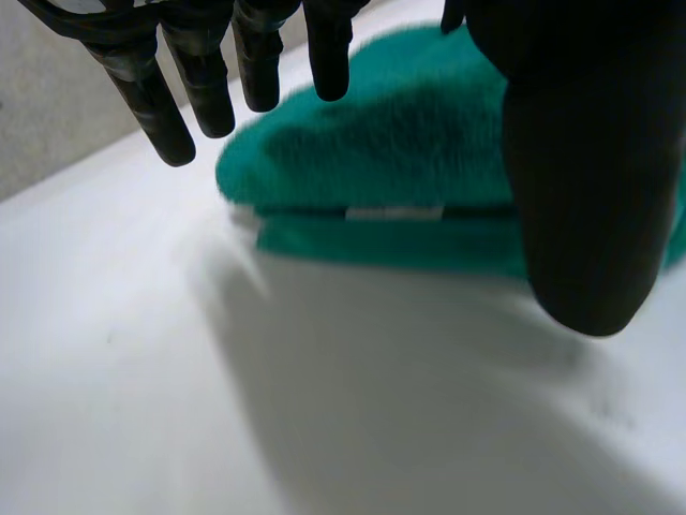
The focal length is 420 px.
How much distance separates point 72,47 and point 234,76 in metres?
0.22

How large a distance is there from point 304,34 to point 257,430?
64.0 cm

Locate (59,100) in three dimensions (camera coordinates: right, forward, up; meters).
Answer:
(-0.385, 0.564, 0.218)

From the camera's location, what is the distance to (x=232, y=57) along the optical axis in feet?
2.13

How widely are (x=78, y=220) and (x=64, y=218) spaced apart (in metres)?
0.02

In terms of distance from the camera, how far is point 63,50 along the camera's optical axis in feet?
1.79

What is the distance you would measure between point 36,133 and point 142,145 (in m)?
0.14

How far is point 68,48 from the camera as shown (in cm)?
54.9

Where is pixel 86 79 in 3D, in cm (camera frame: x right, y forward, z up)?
(-35.3, 57.0, 24.8)

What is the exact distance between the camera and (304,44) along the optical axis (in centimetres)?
68.8

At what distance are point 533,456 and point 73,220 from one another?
0.52 meters

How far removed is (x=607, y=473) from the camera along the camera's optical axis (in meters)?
0.20

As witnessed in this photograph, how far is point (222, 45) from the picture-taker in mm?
632

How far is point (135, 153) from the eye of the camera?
1.866 ft

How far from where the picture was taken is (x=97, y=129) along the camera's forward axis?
0.60 m

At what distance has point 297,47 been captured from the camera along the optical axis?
688 millimetres

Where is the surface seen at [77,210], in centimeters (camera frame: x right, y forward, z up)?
(-31.8, 49.8, 6.0)
